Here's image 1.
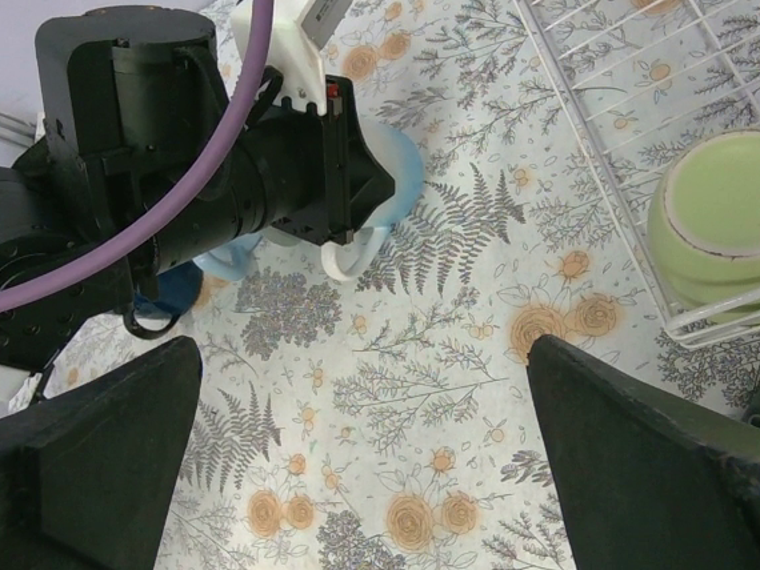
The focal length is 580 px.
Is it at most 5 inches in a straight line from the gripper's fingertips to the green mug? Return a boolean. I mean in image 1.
False

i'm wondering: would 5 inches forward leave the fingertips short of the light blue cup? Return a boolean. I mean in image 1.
True

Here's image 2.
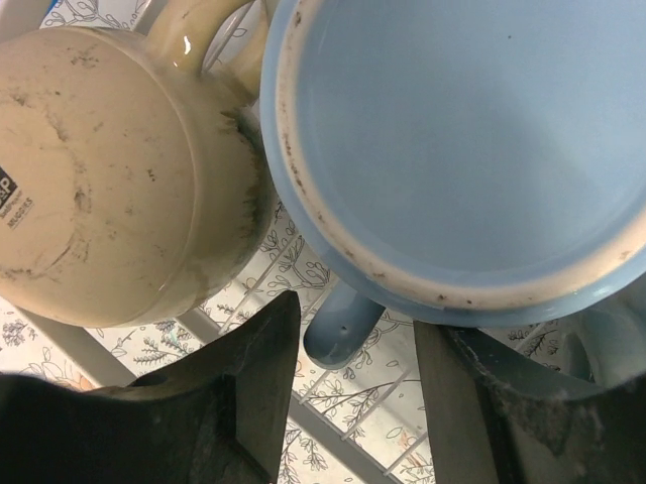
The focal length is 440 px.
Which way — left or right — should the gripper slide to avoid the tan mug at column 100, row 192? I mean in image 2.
Right

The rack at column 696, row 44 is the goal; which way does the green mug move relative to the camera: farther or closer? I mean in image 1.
Farther

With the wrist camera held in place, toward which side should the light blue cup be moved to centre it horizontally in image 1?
Right

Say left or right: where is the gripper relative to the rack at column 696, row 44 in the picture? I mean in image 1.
Left

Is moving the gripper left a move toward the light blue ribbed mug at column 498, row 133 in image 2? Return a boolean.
False

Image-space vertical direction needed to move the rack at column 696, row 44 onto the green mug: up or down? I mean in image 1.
Down

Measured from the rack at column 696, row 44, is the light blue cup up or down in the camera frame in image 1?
Down

